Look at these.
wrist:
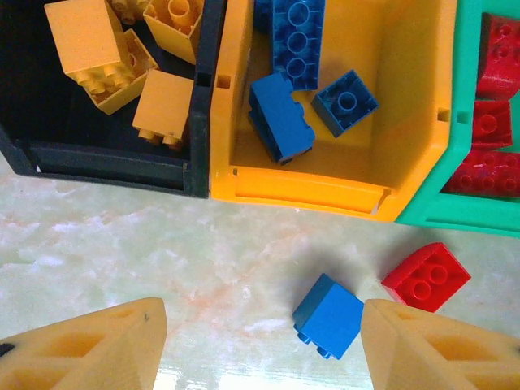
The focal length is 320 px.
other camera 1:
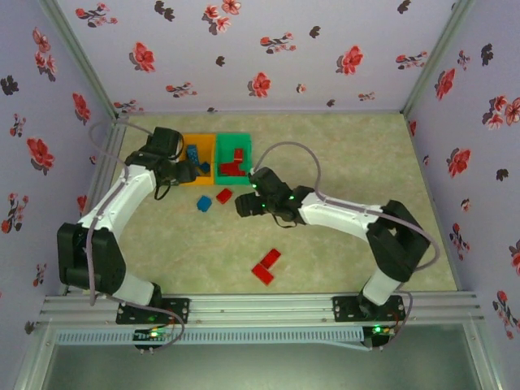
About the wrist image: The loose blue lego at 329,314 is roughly 4.1 cm across.
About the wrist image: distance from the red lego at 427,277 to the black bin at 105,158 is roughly 22.2 cm
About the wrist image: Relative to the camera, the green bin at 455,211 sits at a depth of 19.9 cm.
